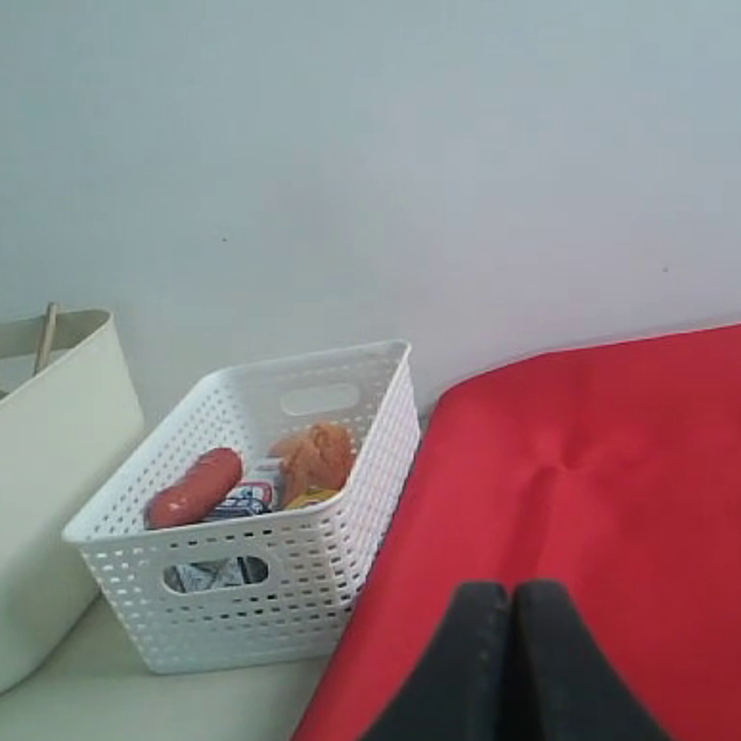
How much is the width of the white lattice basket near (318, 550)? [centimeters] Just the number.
17.2
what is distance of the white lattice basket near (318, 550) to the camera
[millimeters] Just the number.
451
